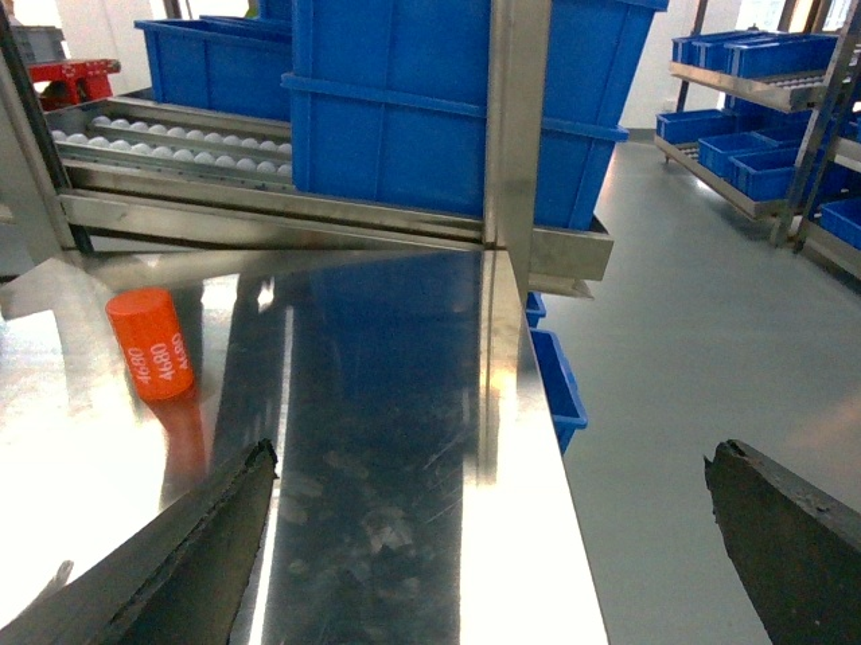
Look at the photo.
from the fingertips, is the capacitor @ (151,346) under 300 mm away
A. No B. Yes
A
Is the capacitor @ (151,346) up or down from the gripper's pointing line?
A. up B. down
B
